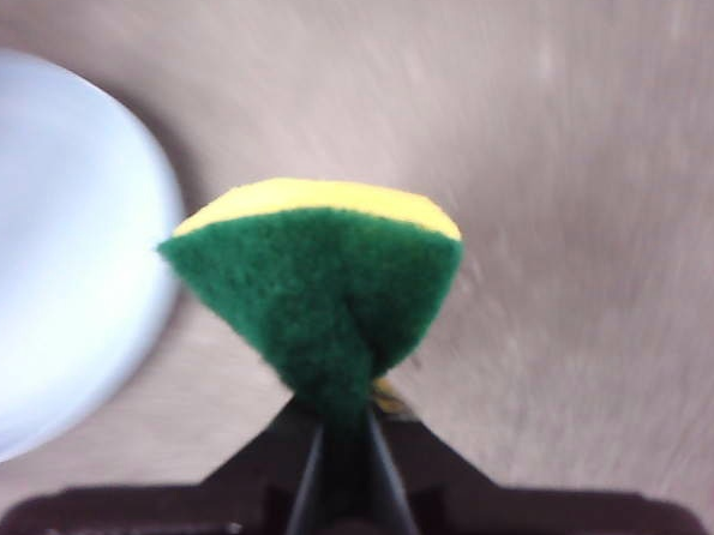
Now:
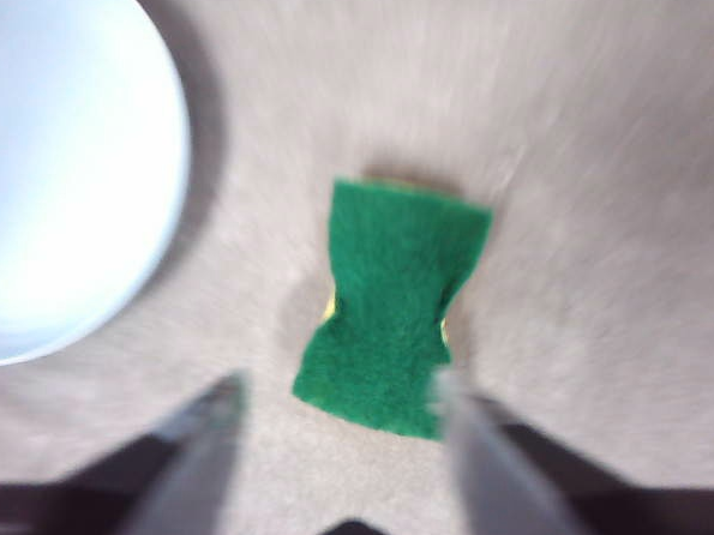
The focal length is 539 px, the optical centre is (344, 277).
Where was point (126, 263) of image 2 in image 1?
[99, 365]
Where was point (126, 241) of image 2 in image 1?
[100, 343]
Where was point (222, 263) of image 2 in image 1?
[196, 366]
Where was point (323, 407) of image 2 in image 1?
hidden
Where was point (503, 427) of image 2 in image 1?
on the gripper
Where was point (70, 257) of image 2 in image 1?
[38, 358]
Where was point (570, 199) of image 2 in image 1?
[521, 315]
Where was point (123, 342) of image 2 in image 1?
[85, 448]
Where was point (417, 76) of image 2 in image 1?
hidden
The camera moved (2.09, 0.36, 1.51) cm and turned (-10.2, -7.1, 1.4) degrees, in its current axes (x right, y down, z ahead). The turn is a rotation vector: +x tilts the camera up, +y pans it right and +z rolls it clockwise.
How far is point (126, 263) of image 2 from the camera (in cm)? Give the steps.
Match in image 1: (99, 365)
Lens distortion: small
Corrected for the turn = (99, 365) rotated by (10.2, 7.1, -1.4) degrees = (179, 271)
Shift in x = 179 - 126 = 53 px
Pixels from centre = 179 - 344 = -165 px
Depth = (focal length * move right - pixels from centre * move ahead) / shift = (539 * 2.09 - (-165) * 1.51) / 53 = (1126.51 - (-249.15)) / 53 = 1375.66 / 53 = 26.0 cm
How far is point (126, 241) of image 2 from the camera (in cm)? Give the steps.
Match in image 1: (100, 343)
Lens distortion: small
Corrected for the turn = (100, 343) rotated by (10.2, 7.1, -1.4) degrees = (178, 251)
Shift in x = 178 - 126 = 52 px
Pixels from centre = 178 - 344 = -166 px
Depth = (focal length * move right - pixels from centre * move ahead) / shift = (539 * 2.09 - (-166) * 1.51) / 52 = (1126.51 - (-250.66)) / 52 = 1377.17 / 52 = 26.5 cm
